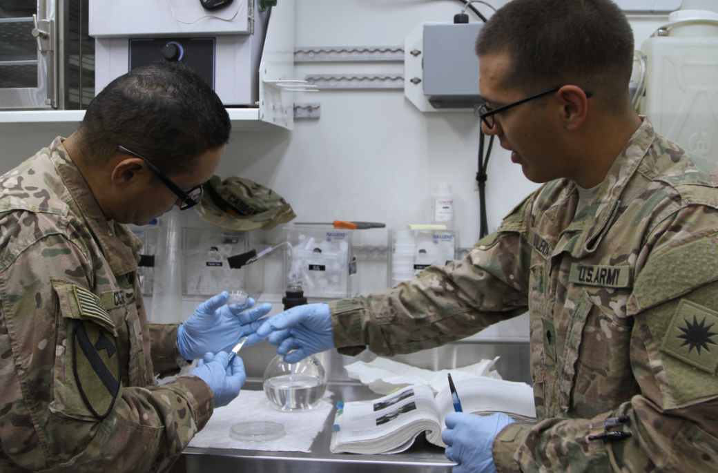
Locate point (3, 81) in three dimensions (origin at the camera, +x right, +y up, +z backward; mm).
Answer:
(-1168, 509, -1658)

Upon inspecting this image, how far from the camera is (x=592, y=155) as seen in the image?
0.94 metres

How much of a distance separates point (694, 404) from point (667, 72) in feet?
4.21

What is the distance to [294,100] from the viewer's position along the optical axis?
1.97m

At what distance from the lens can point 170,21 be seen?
146cm

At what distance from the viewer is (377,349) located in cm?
138

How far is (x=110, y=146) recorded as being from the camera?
89cm

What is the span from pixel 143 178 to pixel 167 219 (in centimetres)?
106

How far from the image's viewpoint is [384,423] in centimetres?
123

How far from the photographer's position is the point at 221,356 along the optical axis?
127cm

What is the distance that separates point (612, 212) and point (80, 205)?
944mm

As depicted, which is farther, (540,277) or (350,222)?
(350,222)

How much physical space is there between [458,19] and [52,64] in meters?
1.31

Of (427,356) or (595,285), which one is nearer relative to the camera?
(595,285)

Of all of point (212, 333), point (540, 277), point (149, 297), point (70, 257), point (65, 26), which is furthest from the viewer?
point (149, 297)

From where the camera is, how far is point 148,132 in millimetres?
873

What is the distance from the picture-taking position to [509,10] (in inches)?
37.5

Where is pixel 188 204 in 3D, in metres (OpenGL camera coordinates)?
(-0.34, 0.06, -1.01)

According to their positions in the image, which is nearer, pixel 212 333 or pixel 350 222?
pixel 212 333

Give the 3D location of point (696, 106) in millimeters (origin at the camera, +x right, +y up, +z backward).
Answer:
(1076, 413, -1605)

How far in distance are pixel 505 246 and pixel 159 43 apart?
1155mm

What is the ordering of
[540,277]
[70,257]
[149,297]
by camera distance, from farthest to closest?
[149,297]
[540,277]
[70,257]

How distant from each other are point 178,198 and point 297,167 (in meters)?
1.05
